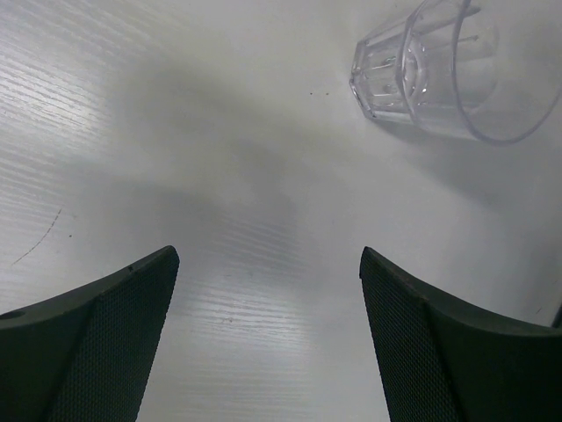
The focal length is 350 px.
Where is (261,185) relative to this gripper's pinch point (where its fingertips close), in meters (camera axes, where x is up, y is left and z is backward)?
(0.034, 0.006, -0.068)

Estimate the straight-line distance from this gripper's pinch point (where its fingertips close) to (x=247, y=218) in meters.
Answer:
0.073

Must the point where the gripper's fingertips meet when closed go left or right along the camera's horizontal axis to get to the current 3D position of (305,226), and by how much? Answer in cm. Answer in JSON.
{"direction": "right", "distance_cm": 2.3}

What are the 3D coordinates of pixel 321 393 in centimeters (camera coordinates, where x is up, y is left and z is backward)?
(-14.8, -3.4, -28.4)

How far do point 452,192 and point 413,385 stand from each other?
232mm

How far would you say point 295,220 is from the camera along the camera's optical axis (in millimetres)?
234

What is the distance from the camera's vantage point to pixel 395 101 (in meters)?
0.233

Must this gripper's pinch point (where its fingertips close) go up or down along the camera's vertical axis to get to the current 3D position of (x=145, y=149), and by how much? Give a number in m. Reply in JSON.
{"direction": "up", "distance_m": 0.052}

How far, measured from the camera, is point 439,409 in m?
0.077

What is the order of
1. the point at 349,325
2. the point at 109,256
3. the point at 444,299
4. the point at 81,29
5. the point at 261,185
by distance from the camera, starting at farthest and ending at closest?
the point at 349,325
the point at 261,185
the point at 109,256
the point at 81,29
the point at 444,299

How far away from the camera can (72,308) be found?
80 millimetres

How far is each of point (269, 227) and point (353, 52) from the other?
125 mm

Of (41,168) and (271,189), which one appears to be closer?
(41,168)

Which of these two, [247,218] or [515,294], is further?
[515,294]

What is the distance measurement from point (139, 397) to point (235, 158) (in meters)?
0.135

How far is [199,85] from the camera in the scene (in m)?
0.189

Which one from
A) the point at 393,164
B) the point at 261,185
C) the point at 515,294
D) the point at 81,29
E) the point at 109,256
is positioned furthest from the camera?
the point at 515,294

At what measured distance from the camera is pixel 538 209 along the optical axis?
1.109 feet

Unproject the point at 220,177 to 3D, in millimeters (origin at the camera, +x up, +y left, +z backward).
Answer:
(22, 36, -206)

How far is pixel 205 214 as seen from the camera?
208mm

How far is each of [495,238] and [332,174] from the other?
0.195 m

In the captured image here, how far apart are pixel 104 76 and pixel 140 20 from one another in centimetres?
3.3

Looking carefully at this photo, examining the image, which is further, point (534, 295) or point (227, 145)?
point (534, 295)

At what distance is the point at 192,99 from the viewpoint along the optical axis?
19.0 cm

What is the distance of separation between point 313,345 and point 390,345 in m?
0.171

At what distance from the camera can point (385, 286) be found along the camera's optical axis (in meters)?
0.114

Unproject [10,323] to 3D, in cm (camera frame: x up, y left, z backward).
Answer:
(-2.1, 5.2, -6.6)
